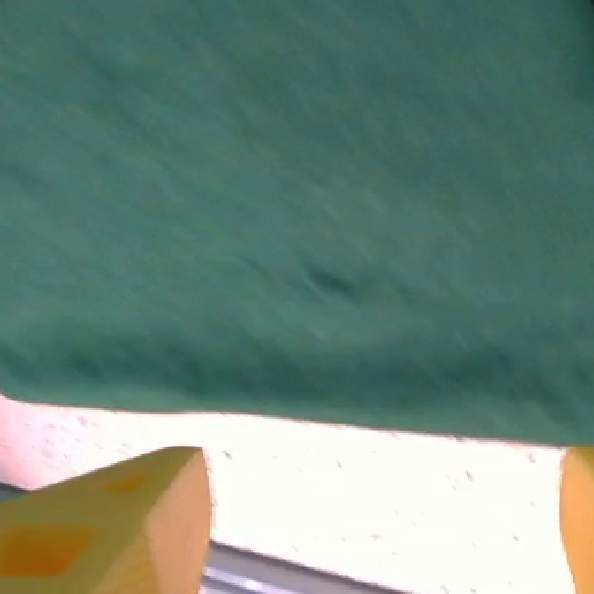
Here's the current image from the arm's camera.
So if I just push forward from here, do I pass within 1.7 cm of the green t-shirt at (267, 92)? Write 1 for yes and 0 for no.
0

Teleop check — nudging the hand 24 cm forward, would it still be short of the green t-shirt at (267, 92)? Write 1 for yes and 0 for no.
0

